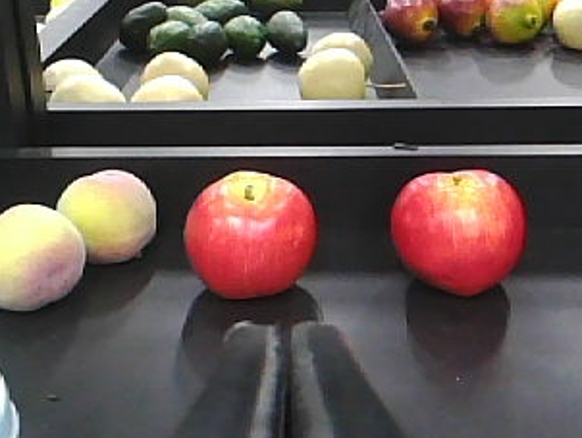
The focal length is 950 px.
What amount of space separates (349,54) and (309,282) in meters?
0.372

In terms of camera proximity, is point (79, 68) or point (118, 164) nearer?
point (118, 164)

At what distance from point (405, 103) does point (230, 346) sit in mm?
799

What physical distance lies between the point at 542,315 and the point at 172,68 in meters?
0.524

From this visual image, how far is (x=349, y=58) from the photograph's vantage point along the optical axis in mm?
1023

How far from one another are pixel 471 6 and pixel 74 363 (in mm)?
888

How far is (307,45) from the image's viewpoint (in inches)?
53.68

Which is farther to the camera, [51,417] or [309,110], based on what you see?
[309,110]

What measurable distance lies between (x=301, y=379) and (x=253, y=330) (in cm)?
1.2

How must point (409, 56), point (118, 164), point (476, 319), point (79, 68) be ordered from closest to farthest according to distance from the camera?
point (476, 319)
point (118, 164)
point (79, 68)
point (409, 56)

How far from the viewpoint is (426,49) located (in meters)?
1.328

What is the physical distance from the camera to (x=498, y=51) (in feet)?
4.292

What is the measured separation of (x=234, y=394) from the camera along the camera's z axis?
97 mm

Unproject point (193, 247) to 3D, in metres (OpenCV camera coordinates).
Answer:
(-0.072, 0.021, 0.696)

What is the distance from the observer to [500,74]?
1.213 meters

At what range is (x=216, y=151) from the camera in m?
0.804

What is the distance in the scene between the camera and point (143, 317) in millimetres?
699

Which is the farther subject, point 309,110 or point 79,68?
point 79,68

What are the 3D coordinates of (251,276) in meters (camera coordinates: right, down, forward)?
(-0.029, 0.041, 0.682)

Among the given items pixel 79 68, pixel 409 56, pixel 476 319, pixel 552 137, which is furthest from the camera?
pixel 409 56

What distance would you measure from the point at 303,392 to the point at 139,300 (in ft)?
2.083

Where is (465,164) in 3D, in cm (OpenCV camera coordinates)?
(14.3, -4.4, 78.6)

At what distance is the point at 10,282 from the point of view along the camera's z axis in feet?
2.198
